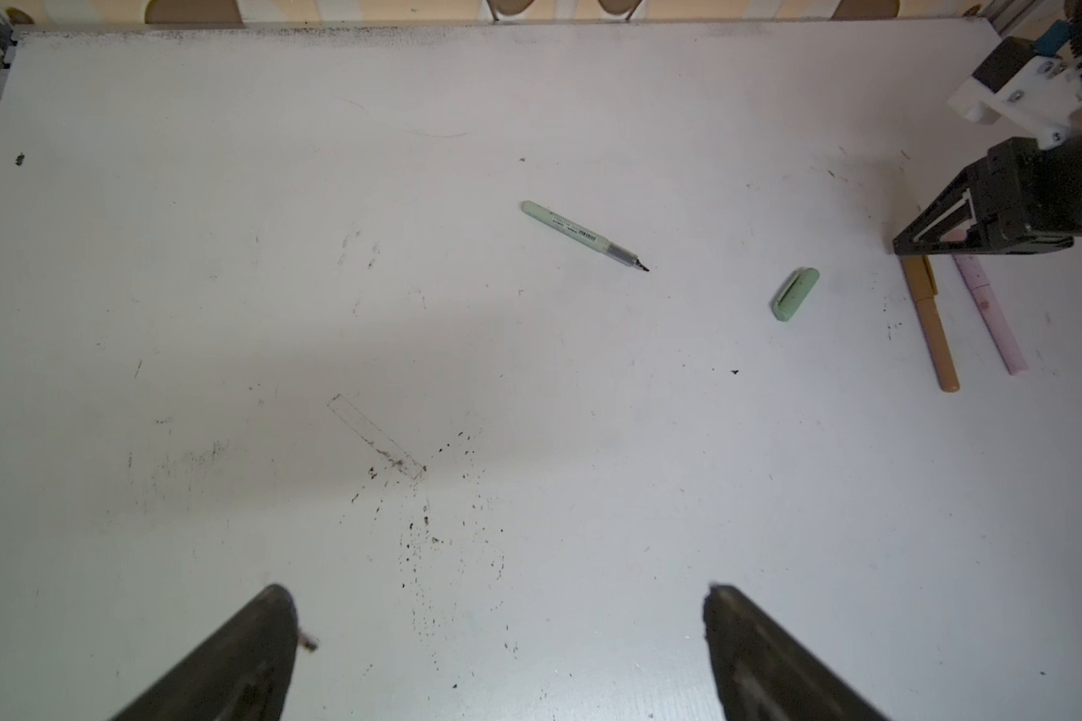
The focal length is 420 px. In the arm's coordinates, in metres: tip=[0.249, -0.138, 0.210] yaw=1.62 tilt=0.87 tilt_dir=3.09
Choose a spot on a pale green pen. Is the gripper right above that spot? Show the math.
Pale green pen: pixel (534, 211)
Where the gripper would land: (466, 575)
Error right in the image ≈ 0.050 m
Error up in the image ≈ 0.276 m
Image right, in the arm's axes = (cos(yaw), sin(yaw)) = (cos(1.62), sin(1.62)) = (-0.049, 0.999)
Image up, in the arm's axes = (-sin(yaw), cos(yaw)) = (-0.999, -0.049)
Move = error right * image right + error up * image up = 0.050 * (-0.049, 0.999) + 0.276 * (-0.999, -0.049) = (-0.278, 0.036) m
Target = tip + move = (0.249, -0.138) + (-0.278, 0.036) = (-0.029, -0.102) m
Length of the move = sqrt((-0.278)^2 + 0.036^2) = 0.280 m
Lined up (within 0.02 m)? 0.280 >= 0.02, so no
